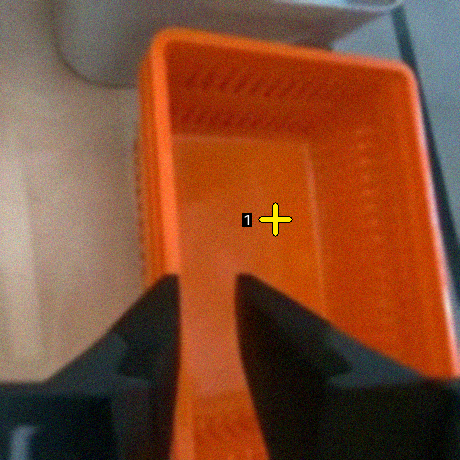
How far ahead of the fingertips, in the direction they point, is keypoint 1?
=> around 0.108m
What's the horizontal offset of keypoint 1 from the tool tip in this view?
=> right: 0.043m
